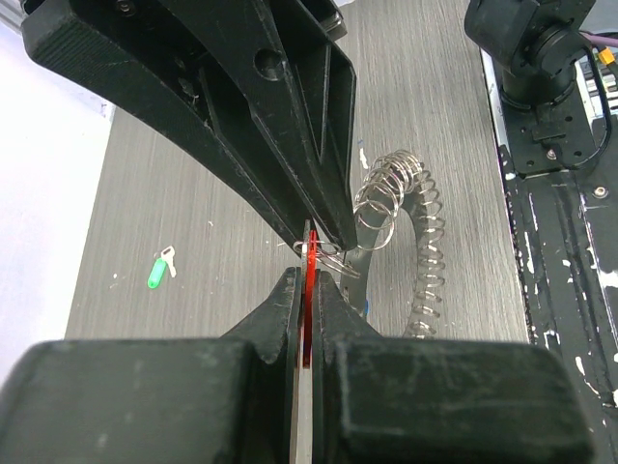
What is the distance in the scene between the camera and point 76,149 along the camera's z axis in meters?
0.748

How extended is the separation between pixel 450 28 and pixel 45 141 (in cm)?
71.4

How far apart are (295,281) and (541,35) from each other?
1.004 ft

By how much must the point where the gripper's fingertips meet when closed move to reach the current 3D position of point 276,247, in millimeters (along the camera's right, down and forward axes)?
(-40, 1, 350)

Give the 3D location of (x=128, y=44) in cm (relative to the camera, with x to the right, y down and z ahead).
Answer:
(-5.0, -5.2, 10.4)

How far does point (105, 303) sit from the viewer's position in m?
0.625

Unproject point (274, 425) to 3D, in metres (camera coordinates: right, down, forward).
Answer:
(-0.006, 0.031, 0.061)

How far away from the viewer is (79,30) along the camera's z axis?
95 mm

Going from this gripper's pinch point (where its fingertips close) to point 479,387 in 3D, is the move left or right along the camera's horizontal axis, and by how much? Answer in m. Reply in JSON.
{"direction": "right", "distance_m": 0.017}

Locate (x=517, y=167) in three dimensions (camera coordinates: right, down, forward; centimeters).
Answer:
(21.3, -6.8, 38.4)

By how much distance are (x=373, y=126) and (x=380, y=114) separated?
0.018 meters

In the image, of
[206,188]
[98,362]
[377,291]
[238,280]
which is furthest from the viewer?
[206,188]

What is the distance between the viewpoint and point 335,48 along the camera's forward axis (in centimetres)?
14.6

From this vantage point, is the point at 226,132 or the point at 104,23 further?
the point at 226,132

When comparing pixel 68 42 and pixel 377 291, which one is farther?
pixel 377 291

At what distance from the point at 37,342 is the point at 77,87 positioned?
0.504 m

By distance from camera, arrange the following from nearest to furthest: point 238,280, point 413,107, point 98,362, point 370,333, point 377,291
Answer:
point 98,362 → point 370,333 → point 377,291 → point 413,107 → point 238,280

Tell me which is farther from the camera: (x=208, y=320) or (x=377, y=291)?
(x=208, y=320)

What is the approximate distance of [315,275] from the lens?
133mm

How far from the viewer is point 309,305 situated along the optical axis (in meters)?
0.124

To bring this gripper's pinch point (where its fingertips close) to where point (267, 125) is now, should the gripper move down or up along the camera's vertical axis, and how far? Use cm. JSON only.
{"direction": "up", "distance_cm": 5.2}

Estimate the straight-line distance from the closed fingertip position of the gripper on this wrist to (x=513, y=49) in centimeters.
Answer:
28.2

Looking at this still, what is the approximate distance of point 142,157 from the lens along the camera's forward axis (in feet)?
2.314

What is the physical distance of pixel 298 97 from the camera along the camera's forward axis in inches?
4.77

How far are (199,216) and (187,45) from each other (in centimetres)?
48.4

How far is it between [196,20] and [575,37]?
32.2 cm

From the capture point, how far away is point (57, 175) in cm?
70.8
